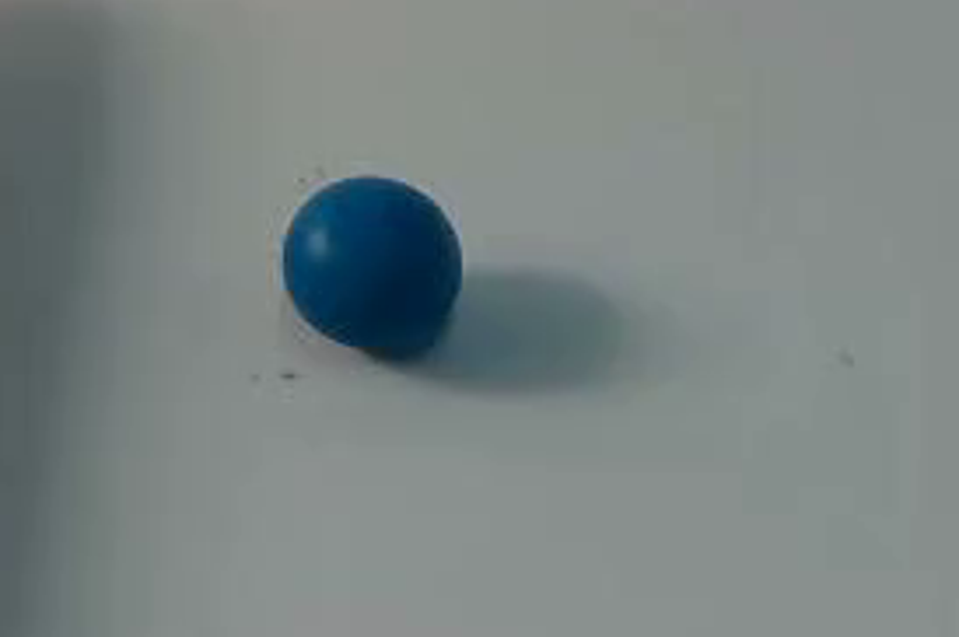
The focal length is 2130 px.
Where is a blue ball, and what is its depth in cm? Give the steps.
Position in the image: (372, 250)
Edges: (288, 229), (457, 297)
Span in the image = √((457 - 288)² + (297 - 229)²) = 182 px
True span ≈ 4.4 cm
Depth = focal length × true span / span in the image = 2130 × 4.4 / 182 = 51.5 cm
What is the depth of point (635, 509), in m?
0.494
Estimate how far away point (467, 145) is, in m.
0.584
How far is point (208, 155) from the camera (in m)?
0.588
